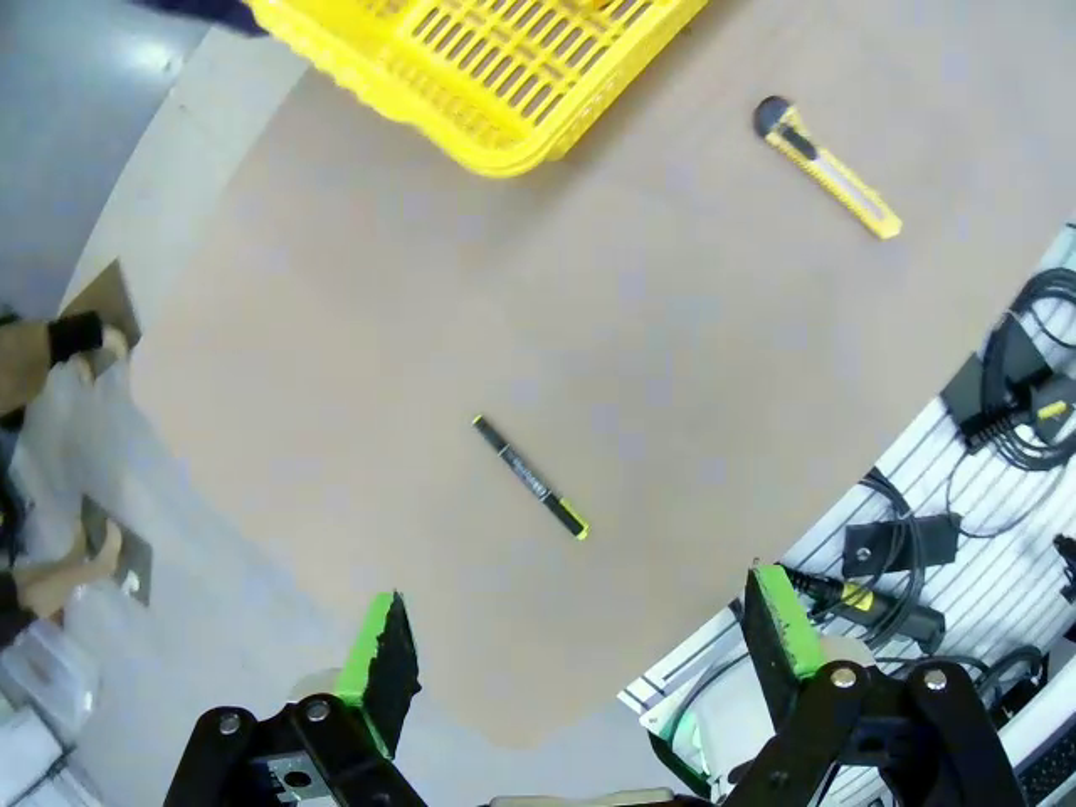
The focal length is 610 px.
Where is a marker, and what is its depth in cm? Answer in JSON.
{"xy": [555, 503], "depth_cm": 49.7}
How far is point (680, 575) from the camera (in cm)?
49.7
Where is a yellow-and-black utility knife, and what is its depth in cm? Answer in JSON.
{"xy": [779, 125], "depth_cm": 40.2}
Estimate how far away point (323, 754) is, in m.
0.084
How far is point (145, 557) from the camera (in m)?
1.691
